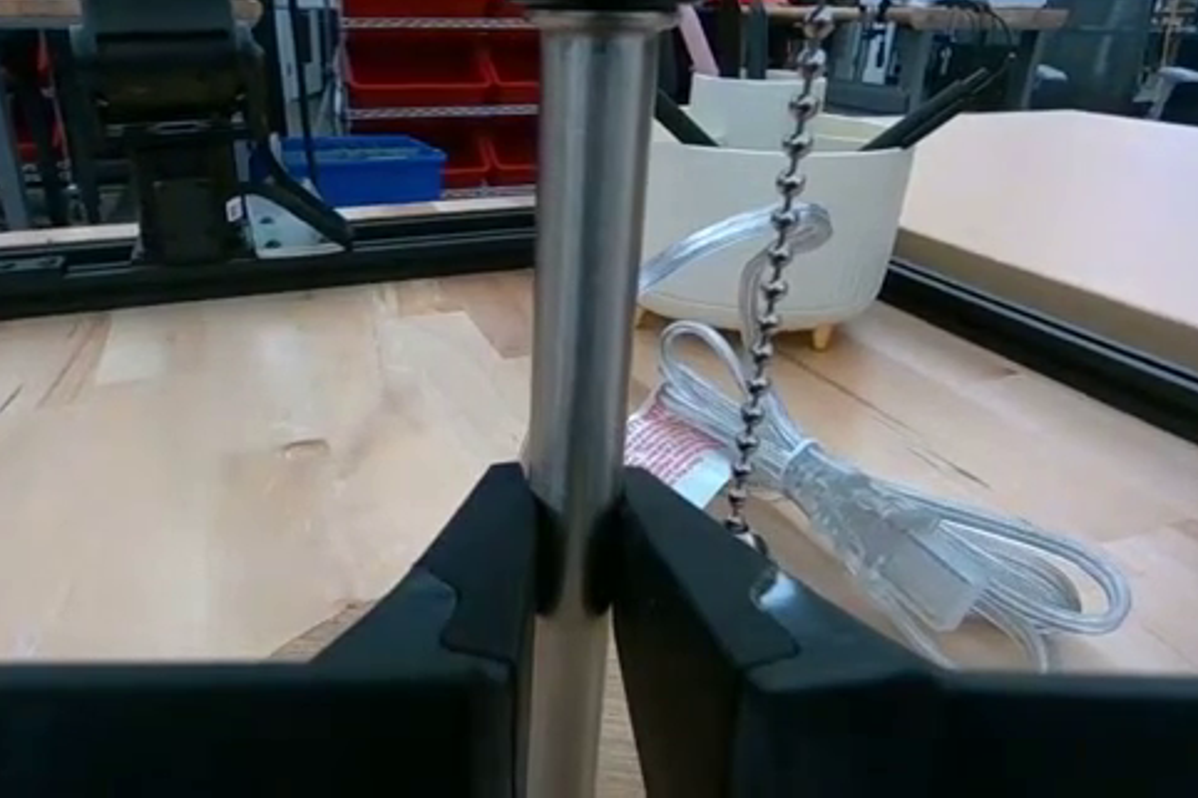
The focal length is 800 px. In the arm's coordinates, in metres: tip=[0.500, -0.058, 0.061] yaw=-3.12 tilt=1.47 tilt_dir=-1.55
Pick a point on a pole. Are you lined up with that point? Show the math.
Pole: at (582, 277)
Where the gripper would land if lowered vertically: below the picture
Error right in the picture ≈ -0.001 m
Error up in the picture ≈ -0.013 m, ignoring height (the point only appears above the landing spot because of the viewpoint)
Picture right, in the arm's axes = (cos(yaw), sin(yaw)) = (cos(-3.12), sin(-3.12)) = (-1.000, -0.022)
Picture up, in the arm's axes = (-sin(yaw), cos(yaw)) = (0.022, -1.000)
Move = error right * picture right + error up * picture up = -0.001 * (-1.000, -0.022) + (-0.013) * (0.022, -1.000) = (0.001, 0.013) m
Target = tip + move = (0.500, -0.058) + (0.001, 0.013) = (0.501, -0.045) m
Length of the move = sqrt(0.001^2 + 0.013^2) = 0.013 m
Lined up (within 0.02 m)? 0.013 < 0.02, so yes
